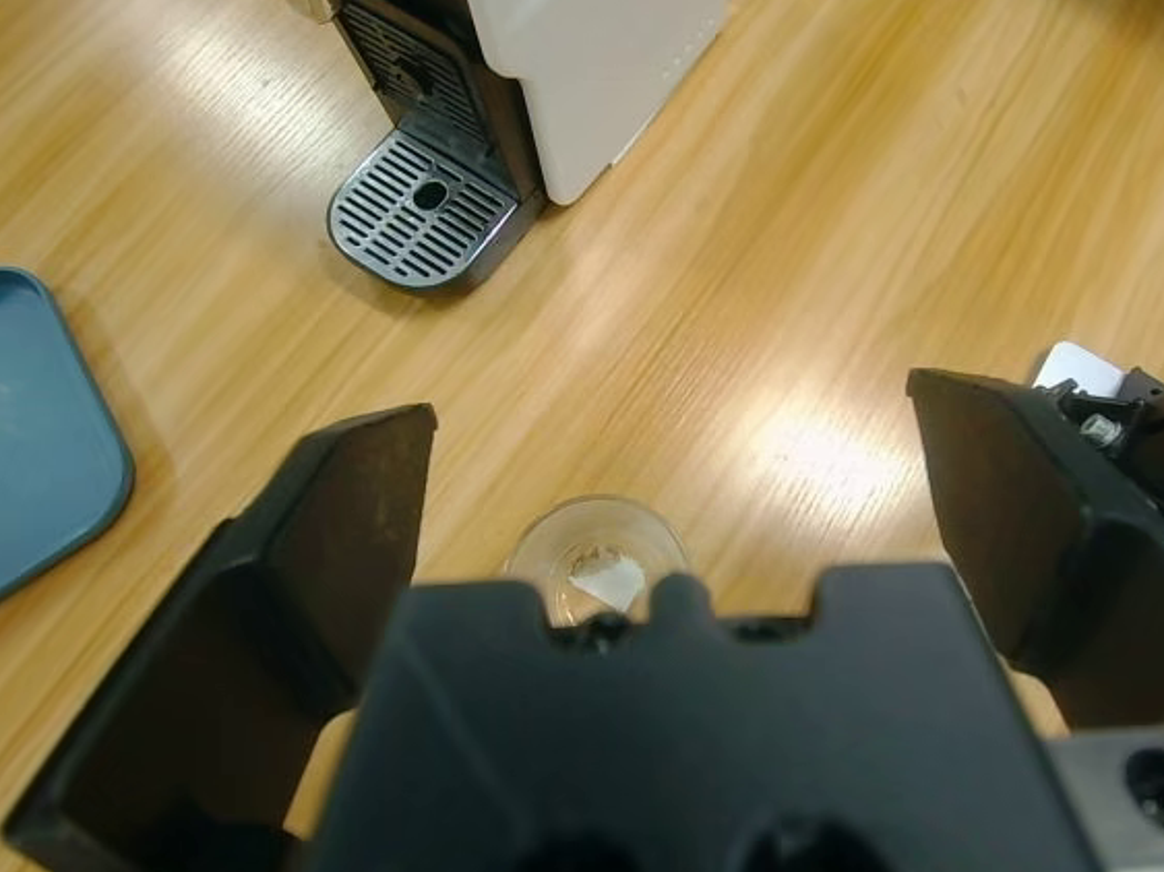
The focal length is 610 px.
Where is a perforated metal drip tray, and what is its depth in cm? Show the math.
Position in the image: (412, 215)
Edges: (347, 181), (498, 259)
Size in the image = sqrt((498 - 347)^2 + (259 - 181)^2) = 170 px
Real size: about 8.9 cm
Distance from the camera = focal length * real size / size in the image = 610 * 8.9 / 170 = 31.9 cm
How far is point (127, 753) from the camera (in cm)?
5.7
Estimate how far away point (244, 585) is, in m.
0.072
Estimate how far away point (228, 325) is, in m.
0.330
